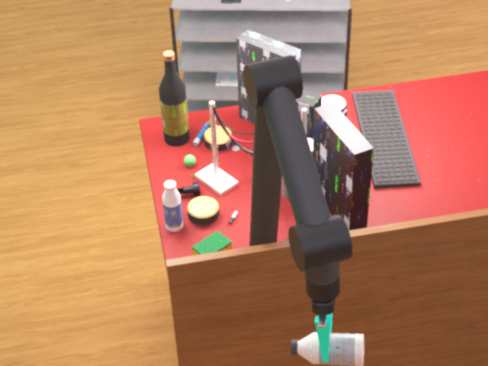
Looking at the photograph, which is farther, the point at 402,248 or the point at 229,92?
the point at 229,92

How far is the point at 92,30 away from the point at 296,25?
4.885ft

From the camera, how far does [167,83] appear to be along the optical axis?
2590mm

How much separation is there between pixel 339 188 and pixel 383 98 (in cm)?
56.5

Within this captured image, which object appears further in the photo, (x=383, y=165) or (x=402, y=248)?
(x=383, y=165)

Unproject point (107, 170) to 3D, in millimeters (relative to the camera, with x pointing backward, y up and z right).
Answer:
(-3974, 54, -586)

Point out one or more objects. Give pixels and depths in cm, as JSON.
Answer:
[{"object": "keyboard", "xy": [386, 139], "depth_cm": 270.2}, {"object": "bottle", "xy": [338, 349], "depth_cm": 178.5}]

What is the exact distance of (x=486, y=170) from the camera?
2.609 m

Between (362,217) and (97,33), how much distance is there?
2.745 m

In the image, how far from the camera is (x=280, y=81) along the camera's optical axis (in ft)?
5.618

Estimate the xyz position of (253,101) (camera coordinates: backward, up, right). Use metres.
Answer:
(-1.744, 0.153, 0.018)

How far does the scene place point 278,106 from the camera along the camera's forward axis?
170.4cm

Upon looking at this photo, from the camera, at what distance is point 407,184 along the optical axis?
8.401 feet

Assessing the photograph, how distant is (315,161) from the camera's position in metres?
2.483

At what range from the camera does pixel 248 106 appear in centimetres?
276.2

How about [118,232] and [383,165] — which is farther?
[118,232]

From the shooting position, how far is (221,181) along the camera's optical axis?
2580mm

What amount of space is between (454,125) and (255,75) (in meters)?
1.220
